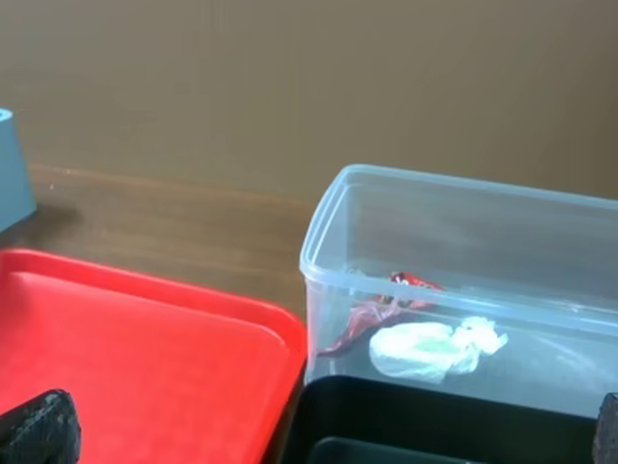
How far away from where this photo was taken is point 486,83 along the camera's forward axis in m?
0.54

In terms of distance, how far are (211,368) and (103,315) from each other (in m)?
0.10

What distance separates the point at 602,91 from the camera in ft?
1.72

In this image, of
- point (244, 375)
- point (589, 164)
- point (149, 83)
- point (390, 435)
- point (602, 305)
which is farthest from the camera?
point (149, 83)

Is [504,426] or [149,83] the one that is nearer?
[504,426]

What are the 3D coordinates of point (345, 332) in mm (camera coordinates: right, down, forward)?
(21, 57, 308)

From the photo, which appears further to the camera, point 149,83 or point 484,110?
point 149,83

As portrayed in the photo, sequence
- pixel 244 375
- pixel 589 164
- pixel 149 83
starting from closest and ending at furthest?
pixel 244 375 < pixel 589 164 < pixel 149 83

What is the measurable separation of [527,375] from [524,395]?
0.046 ft

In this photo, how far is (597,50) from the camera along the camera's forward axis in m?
0.51

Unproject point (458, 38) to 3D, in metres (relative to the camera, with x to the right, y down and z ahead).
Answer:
(0.151, -0.195, 0.530)

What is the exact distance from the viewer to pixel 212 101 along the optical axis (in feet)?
1.99

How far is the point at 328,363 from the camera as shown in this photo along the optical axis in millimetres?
326

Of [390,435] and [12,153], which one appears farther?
[12,153]

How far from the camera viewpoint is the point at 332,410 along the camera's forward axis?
31.5cm

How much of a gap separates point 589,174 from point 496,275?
205mm

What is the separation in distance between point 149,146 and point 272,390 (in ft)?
1.30

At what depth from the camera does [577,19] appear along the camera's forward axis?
500 millimetres

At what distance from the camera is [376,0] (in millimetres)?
529

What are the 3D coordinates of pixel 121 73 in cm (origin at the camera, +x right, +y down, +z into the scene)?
(-21.1, -17.9, 61.3)

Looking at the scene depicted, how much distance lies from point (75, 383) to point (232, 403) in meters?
0.10

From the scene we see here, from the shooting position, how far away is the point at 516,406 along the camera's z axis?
0.30 meters

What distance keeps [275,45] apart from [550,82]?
0.29 meters
